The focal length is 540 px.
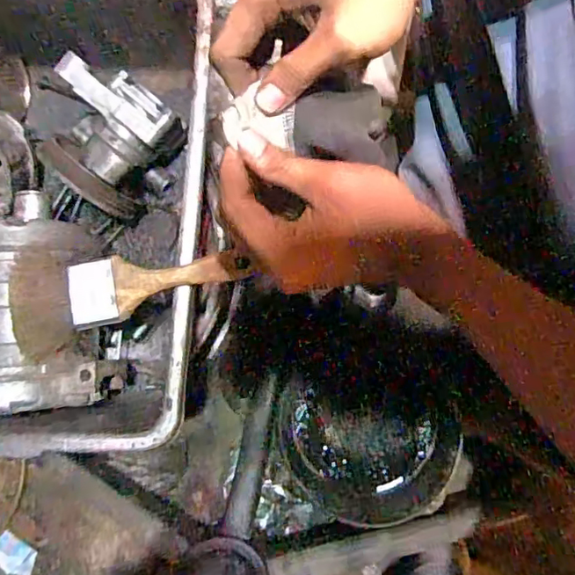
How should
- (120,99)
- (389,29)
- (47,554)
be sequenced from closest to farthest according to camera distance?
(389,29) < (120,99) < (47,554)

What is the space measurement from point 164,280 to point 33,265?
0.104 meters

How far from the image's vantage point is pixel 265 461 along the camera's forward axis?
0.663 meters

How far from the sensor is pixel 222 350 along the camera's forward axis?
697 millimetres

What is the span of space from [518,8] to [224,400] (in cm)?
52.3

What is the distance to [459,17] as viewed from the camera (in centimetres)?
37.5

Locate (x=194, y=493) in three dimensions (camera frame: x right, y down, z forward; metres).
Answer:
(-0.102, 0.228, 0.645)

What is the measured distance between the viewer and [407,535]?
22.99 inches

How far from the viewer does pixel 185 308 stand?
0.418 meters

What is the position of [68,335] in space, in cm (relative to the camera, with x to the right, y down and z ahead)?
(-16.5, 3.4, 42.8)

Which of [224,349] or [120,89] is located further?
[224,349]

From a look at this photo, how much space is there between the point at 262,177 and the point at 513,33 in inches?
9.21

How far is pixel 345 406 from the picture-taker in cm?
68.3

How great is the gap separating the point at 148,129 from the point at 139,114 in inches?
0.59

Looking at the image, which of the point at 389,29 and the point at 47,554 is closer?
the point at 389,29

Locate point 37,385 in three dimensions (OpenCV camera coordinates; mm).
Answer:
(-181, 69, 417)

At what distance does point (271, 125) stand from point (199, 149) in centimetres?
13.9

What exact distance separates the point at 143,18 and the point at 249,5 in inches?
11.93

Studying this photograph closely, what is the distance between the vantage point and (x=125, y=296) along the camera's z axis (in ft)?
1.326

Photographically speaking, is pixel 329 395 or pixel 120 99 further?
pixel 329 395

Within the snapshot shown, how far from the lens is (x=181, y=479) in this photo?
2.132ft

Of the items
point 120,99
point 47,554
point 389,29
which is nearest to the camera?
point 389,29

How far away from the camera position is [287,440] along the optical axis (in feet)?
2.204
